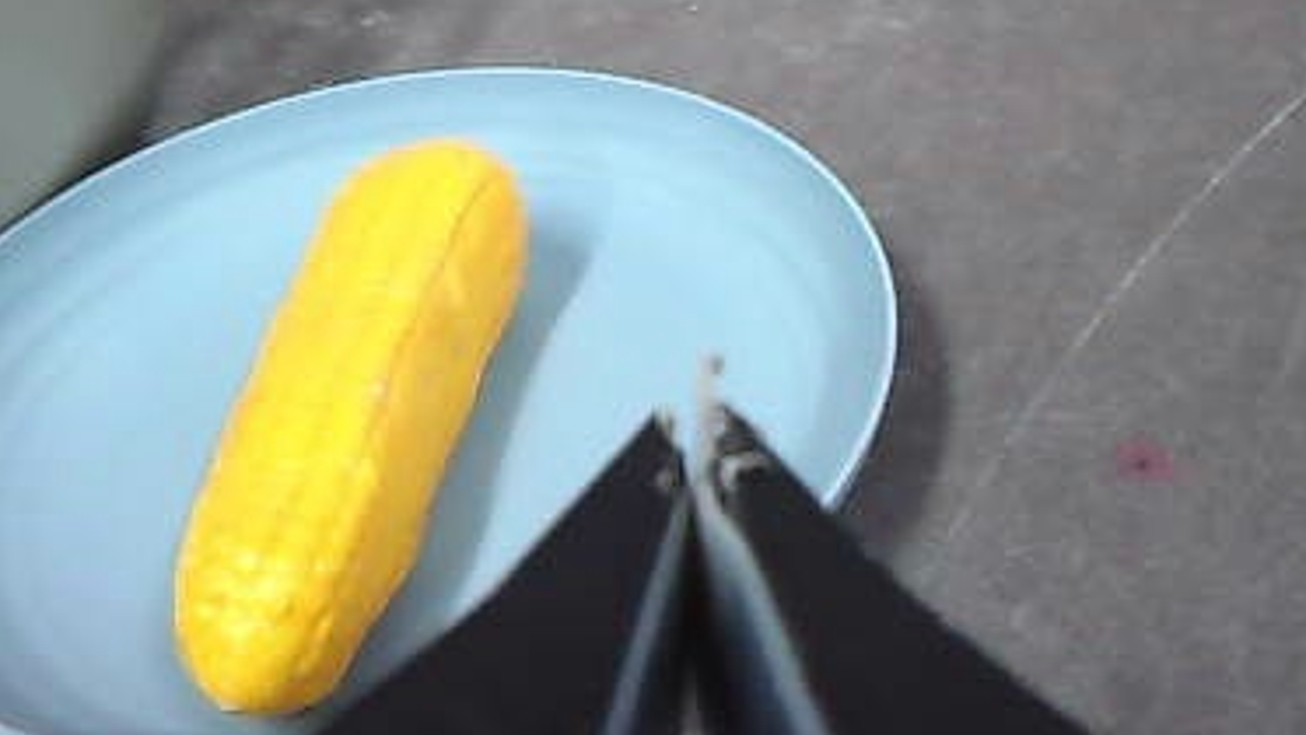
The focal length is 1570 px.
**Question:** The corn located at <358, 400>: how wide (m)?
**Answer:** Looks like 0.039 metres.

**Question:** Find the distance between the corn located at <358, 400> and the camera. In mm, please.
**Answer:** It's roughly 273 millimetres from the lens.

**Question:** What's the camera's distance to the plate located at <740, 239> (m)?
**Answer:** 0.351 metres or so.

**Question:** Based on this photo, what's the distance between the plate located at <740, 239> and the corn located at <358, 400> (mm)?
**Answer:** approx 106 millimetres

